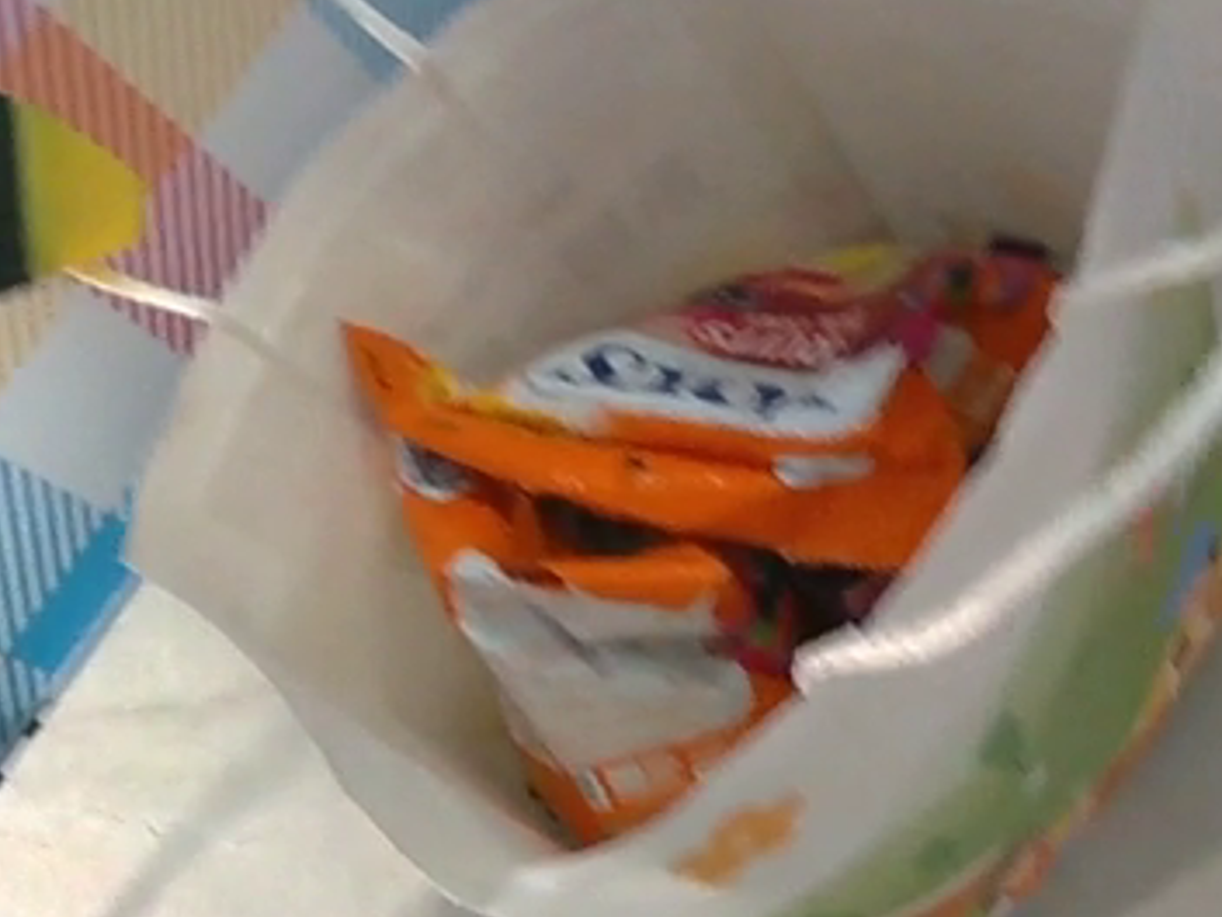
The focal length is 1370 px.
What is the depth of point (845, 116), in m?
0.355
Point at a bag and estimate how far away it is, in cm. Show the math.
Location: (741, 81)
Endpoints: (289, 192), (1213, 634)
Size in the image = √((1213 − 289)² + (634 − 192)²) = 1024 px
Actual size ≈ 28.0 cm
Depth = focal length × actual size / size in the image = 1370 × 28.0 / 1024 = 37.5 cm
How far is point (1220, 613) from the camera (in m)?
0.417
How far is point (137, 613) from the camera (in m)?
0.643
